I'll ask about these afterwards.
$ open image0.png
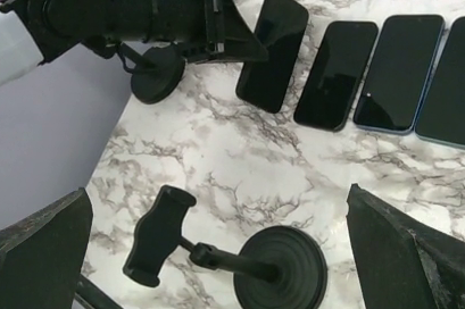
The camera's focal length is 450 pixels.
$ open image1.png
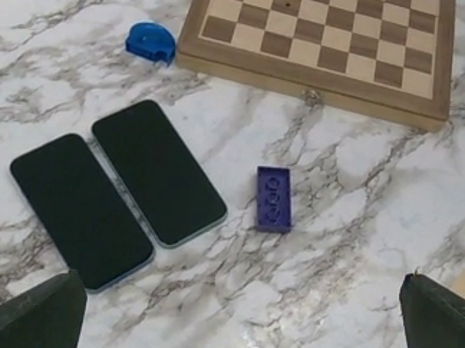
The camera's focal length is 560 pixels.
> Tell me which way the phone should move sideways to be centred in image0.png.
left
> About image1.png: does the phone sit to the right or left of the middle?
left
